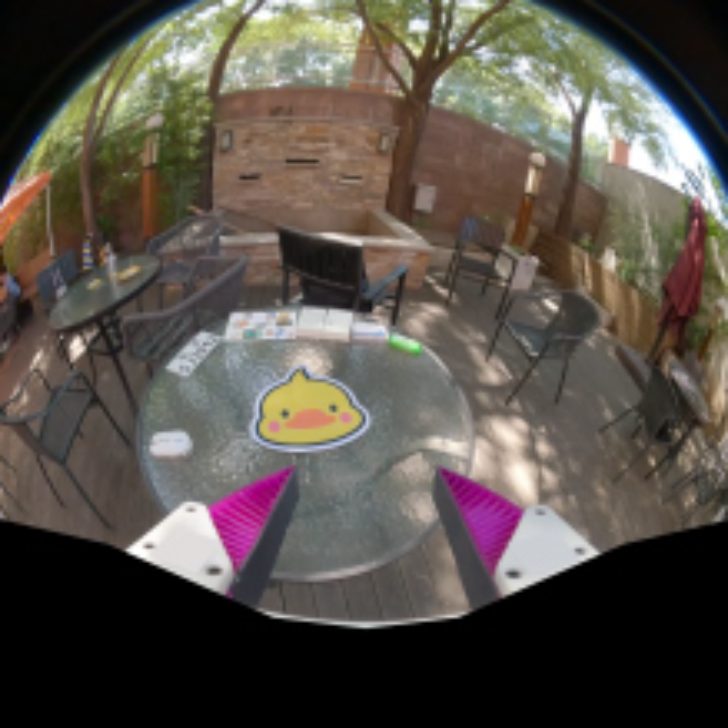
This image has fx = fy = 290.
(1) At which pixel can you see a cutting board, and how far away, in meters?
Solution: Not in frame.
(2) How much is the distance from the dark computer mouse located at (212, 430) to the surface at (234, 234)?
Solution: Not in the image.
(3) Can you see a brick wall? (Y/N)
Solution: Y.
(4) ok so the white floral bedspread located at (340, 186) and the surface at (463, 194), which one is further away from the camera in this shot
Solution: No white floral bedspread in view.
